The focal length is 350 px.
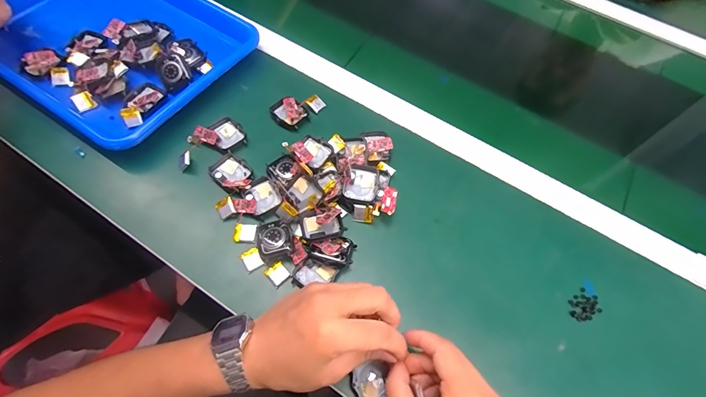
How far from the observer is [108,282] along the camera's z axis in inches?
24.84

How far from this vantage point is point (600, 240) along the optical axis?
40.9 cm

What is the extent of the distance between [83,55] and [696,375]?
775 millimetres

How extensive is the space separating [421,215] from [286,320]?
0.199m

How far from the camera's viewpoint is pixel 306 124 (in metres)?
0.448

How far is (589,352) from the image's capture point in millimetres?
343

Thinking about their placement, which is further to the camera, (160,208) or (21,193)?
(21,193)

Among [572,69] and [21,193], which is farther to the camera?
[572,69]

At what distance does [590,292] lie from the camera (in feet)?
1.222

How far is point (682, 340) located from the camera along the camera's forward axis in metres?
0.371

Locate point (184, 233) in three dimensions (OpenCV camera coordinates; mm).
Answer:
(-177, 36, 370)

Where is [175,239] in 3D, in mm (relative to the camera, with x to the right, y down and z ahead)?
(-183, 42, 364)

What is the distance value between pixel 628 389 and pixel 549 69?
950 mm

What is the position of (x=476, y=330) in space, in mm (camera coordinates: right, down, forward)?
(125, 133, 356)

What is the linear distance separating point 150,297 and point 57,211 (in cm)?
46.4

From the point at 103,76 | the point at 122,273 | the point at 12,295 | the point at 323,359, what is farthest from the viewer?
the point at 122,273

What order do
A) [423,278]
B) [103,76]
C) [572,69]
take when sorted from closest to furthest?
[423,278] → [103,76] → [572,69]

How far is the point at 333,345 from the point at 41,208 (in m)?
0.559

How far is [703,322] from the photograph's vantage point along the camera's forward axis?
15.09 inches

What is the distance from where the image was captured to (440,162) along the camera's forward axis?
0.440 m

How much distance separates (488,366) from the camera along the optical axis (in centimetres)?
33.9

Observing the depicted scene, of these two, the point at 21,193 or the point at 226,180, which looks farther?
the point at 21,193

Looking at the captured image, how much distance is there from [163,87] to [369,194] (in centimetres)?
29.8
